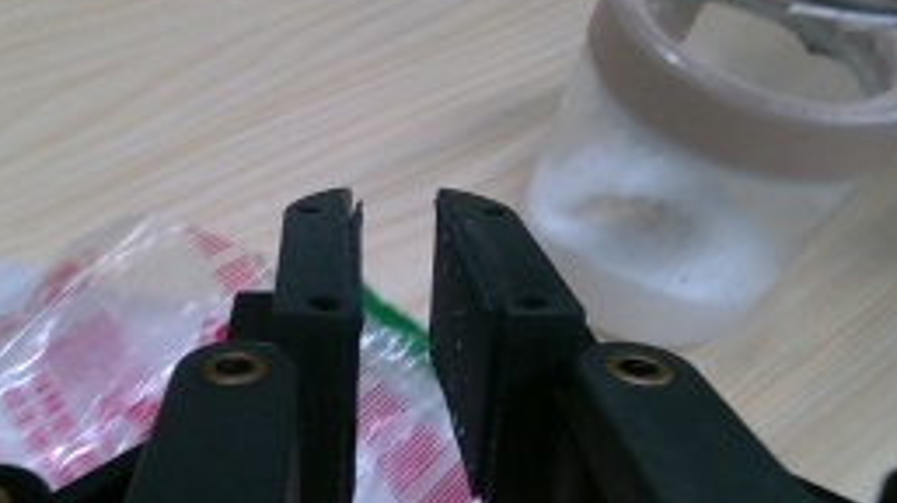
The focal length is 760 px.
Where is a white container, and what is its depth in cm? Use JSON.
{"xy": [787, 26], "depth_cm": 16.3}
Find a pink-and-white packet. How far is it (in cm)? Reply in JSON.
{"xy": [29, 385], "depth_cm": 15.9}
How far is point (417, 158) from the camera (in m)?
0.276
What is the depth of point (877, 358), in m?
0.237
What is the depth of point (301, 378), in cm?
8.2
